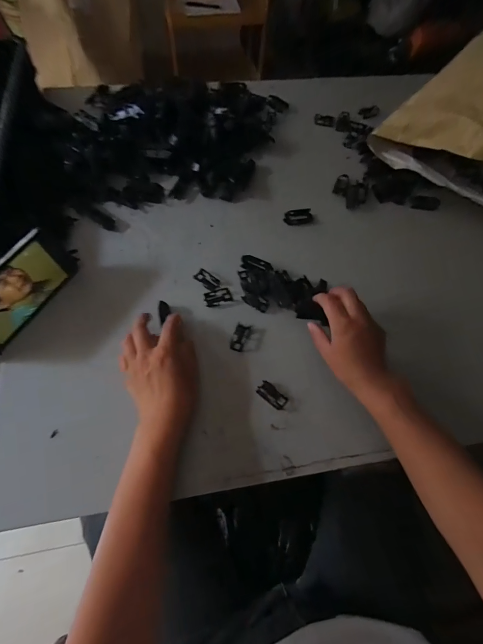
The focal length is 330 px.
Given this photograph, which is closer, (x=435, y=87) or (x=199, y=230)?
(x=199, y=230)

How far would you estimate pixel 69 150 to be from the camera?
1.778 ft

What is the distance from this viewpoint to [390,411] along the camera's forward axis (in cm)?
36.1

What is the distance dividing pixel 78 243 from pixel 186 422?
0.328 metres

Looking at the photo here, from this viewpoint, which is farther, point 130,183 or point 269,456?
point 130,183

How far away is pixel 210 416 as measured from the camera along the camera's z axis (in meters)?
0.409

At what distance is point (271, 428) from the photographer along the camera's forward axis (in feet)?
1.356

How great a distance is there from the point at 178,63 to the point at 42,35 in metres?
0.499

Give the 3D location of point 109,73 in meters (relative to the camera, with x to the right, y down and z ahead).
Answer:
(-0.543, -1.023, 1.361)

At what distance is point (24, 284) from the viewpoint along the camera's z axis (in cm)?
43.1

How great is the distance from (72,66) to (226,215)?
1.248m

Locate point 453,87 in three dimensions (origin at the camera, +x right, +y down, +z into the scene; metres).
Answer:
(0.374, -0.413, 0.584)

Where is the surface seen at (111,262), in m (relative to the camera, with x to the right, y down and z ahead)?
(-0.200, -0.091, 0.510)

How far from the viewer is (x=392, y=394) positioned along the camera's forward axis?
0.362 meters

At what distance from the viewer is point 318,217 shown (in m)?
0.567

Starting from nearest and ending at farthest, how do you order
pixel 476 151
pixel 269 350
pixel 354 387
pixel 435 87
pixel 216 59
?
pixel 354 387 < pixel 269 350 < pixel 476 151 < pixel 435 87 < pixel 216 59

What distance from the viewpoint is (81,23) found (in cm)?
124.4

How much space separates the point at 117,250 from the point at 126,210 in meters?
0.081

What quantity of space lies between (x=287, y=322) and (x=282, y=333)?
0.063 feet

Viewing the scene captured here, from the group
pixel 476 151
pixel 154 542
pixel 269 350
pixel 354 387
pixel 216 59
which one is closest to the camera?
pixel 154 542

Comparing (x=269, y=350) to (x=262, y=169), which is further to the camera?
(x=262, y=169)

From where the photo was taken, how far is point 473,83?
0.569 m

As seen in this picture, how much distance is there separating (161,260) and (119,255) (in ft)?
0.221
